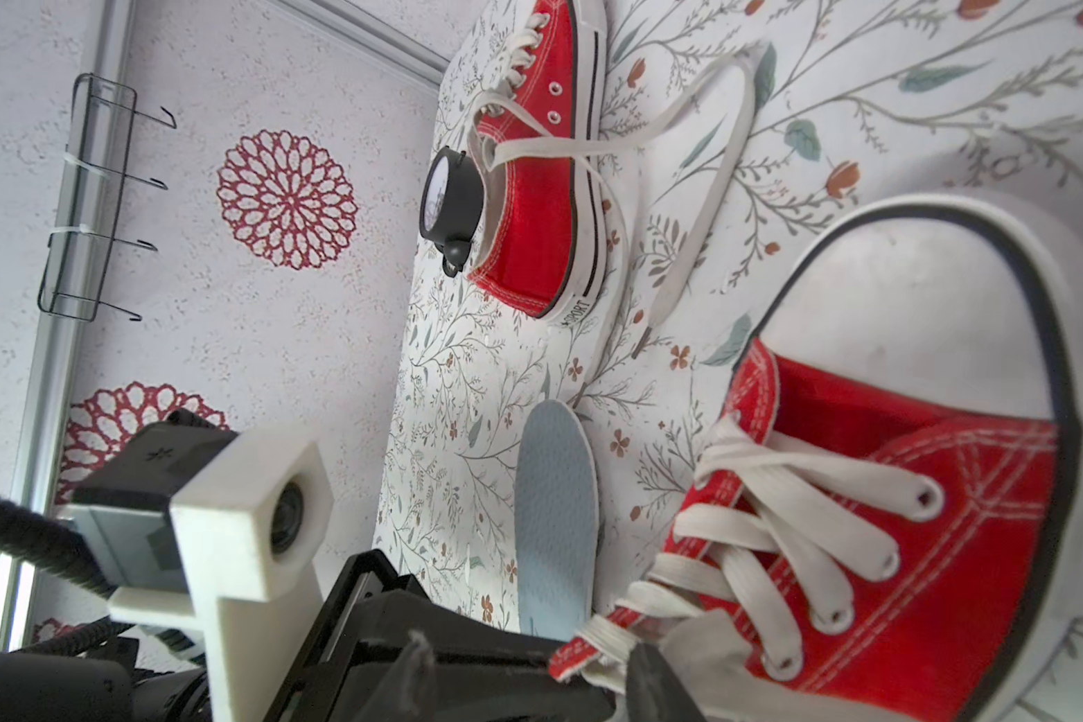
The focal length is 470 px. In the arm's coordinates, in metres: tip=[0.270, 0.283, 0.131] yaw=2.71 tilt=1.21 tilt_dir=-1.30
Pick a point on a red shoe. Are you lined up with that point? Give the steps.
Red shoe: at (893, 532)
Going straight down, the gripper lands at: (840, 640)
Gap right in the image ~ 0.040 m
Gap up in the image ~ 0.026 m
Image right, in the arm's axes = (cos(yaw), sin(yaw)) = (cos(2.71), sin(2.71)) = (-0.908, 0.418)
Image up, in the arm's axes = (-sin(yaw), cos(yaw)) = (-0.418, -0.908)
Move = gap right * image right + gap up * image up = 0.040 * (-0.908, 0.418) + 0.026 * (-0.418, -0.908) = (-0.047, -0.007) m
Target = tip + move = (0.270, 0.283) + (-0.047, -0.007) = (0.223, 0.276) m
Distance to move = sqrt((-0.047)**2 + (-0.007)**2) = 0.048 m
Lined up (within 0.02 m)? 0.048 >= 0.02, so no
